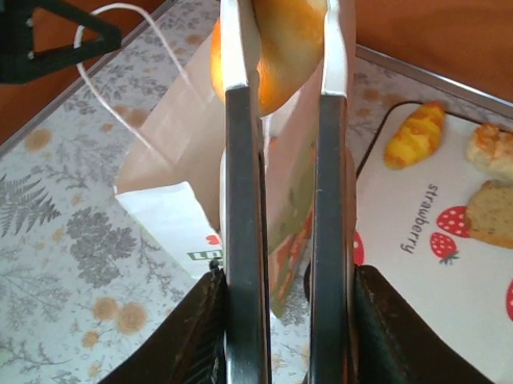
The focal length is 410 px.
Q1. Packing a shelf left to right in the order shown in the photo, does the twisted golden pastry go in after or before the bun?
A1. before

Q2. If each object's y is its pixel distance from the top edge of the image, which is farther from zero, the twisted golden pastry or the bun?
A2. the bun

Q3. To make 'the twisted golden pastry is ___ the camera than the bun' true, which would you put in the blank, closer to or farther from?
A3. closer to

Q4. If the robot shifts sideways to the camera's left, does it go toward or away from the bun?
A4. away from

